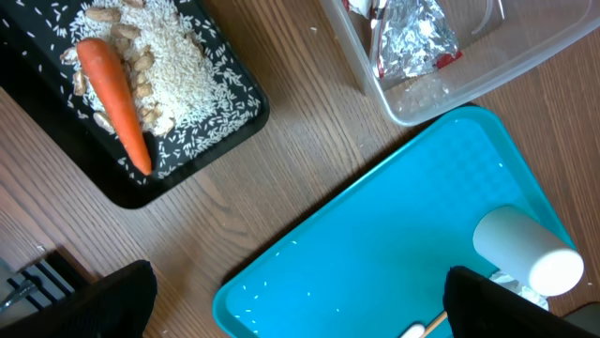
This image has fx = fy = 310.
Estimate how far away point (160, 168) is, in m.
0.332
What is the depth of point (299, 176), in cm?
34.9
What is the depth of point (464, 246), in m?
0.391
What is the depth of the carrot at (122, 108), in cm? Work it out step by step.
Real span ~ 12.7 cm
Edge pixels: (88, 39), (151, 165)
Span in pixels = sqrt((151 - 88)**2 + (165 - 39)**2) = 141 px
Depth = focal length * real span / span in pixels = 310 * 12.7 / 141 = 27.9 cm
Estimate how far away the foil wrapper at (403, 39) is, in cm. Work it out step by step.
Real span ~ 8.4 cm
Edge pixels: (372, 39), (457, 39)
Span in pixels = 457 - 372 = 85 px
Depth = focal length * real span / span in pixels = 310 * 8.4 / 85 = 30.6 cm
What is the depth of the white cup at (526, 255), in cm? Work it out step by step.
Real span ~ 6.4 cm
Edge pixels: (512, 276), (545, 228)
Span in pixels = sqrt((545 - 512)**2 + (276 - 228)**2) = 58 px
Depth = focal length * real span / span in pixels = 310 * 6.4 / 58 = 34.2 cm
